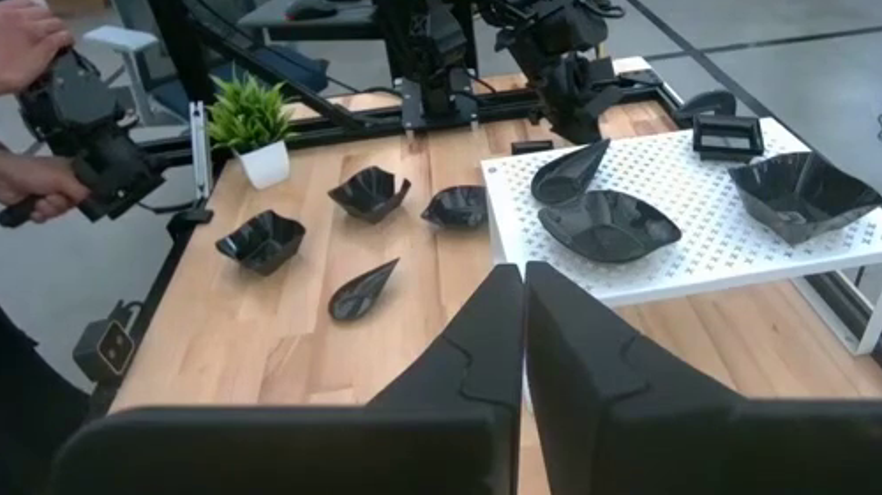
[request] To pick up the small square black dish at (805,199), how wide is it across?
[reply] 9cm
